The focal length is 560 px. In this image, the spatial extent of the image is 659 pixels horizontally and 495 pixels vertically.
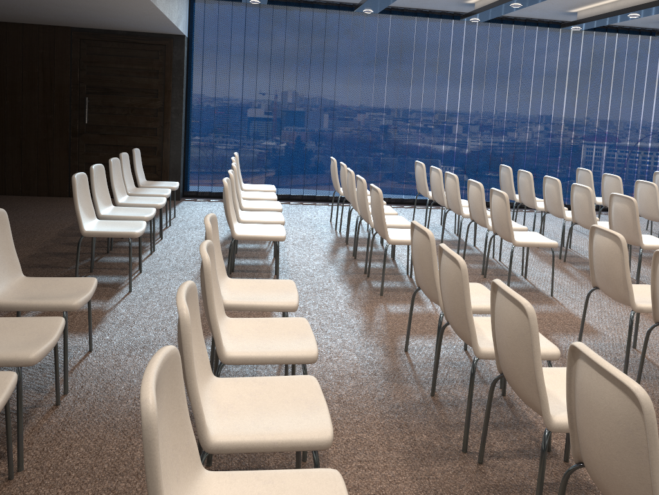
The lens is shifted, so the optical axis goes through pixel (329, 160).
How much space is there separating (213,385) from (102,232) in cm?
267

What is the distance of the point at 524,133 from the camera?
30.9 feet

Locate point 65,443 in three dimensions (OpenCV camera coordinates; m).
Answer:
(-1.18, 1.26, 2.51)

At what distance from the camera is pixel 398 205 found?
925cm

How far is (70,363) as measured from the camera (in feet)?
10.6

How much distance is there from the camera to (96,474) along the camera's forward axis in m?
2.32

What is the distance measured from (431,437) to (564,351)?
1.55 metres

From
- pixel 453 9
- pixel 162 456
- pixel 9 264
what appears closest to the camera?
pixel 162 456

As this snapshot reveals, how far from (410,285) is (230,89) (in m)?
4.78

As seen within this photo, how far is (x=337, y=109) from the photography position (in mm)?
8909

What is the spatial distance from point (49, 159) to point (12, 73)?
130 cm

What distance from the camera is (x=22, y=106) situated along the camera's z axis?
26.4 ft

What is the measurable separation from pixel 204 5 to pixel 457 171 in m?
4.79

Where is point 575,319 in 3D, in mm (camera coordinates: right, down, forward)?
(1940, 1252, 4444)

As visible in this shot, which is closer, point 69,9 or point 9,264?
point 9,264

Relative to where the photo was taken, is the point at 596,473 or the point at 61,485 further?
the point at 61,485

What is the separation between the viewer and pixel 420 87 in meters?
9.09

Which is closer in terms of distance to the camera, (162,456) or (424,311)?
(162,456)

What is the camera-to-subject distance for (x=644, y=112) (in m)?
9.63

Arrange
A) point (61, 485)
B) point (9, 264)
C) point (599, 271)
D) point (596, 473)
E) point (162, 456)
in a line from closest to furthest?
point (162, 456)
point (596, 473)
point (61, 485)
point (9, 264)
point (599, 271)

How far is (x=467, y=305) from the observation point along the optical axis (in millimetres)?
2604

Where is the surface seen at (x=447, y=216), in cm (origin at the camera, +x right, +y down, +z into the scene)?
(177, 85, 848)

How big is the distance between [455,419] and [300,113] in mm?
6395
